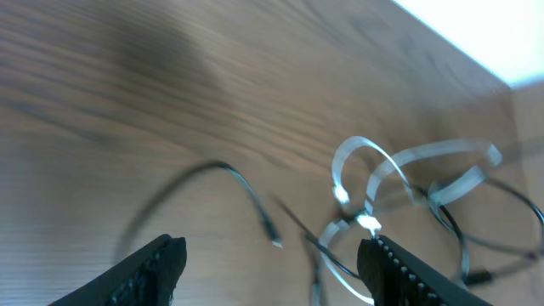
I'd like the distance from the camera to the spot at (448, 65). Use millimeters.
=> 603 mm
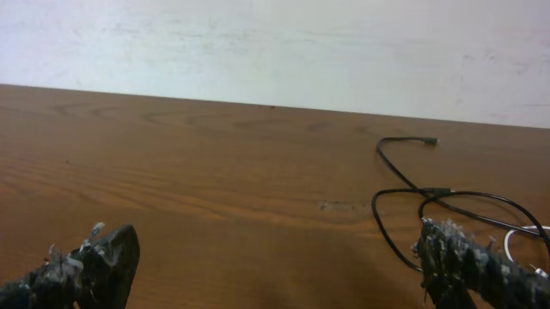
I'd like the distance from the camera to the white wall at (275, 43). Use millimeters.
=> 542 mm
